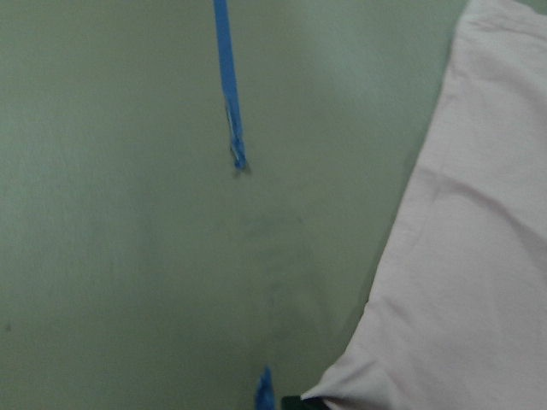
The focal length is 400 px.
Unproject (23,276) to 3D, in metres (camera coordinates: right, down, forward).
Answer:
(-0.152, 0.042, 0.240)

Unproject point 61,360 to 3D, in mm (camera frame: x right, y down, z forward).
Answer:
(-117, 84, 217)

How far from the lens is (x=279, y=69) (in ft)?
0.867

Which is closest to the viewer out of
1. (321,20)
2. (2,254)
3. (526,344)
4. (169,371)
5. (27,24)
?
(526,344)

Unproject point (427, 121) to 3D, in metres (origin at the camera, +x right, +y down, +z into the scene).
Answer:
(0.090, -0.050, 0.233)

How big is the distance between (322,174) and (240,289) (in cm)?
8.1

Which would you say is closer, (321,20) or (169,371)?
(169,371)

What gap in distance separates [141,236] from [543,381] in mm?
217

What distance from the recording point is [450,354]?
18.7 centimetres

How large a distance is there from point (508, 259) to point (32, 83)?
33.7cm

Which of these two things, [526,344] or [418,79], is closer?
[526,344]

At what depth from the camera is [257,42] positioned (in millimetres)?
276

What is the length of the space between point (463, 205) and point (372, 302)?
2.82 inches

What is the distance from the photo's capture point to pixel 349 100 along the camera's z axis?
24.7 cm

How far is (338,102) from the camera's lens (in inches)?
9.75

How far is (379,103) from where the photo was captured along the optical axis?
0.243 metres

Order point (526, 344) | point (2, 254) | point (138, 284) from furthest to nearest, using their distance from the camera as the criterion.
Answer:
point (2, 254) > point (138, 284) > point (526, 344)

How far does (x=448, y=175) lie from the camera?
0.219 meters

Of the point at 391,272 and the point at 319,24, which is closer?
the point at 391,272

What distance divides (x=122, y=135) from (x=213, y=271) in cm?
11.6

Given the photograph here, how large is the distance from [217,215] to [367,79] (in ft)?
0.416

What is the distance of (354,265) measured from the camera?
0.210m

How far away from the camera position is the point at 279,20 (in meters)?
0.279
